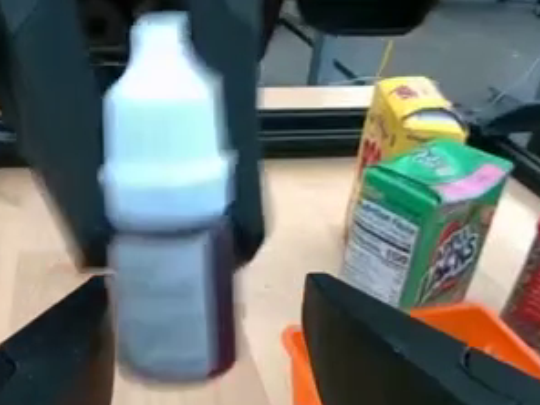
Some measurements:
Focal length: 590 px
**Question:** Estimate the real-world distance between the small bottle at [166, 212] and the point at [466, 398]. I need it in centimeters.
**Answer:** 4.0 centimeters

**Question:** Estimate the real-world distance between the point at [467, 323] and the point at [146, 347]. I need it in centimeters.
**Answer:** 27.0 centimeters

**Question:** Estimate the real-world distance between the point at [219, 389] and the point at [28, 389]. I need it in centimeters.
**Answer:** 27.5 centimeters

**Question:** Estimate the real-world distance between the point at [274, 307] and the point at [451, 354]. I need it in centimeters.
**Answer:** 31.6 centimeters

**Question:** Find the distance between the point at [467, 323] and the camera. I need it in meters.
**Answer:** 0.323 meters

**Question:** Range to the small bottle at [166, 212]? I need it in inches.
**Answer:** 3.0 inches

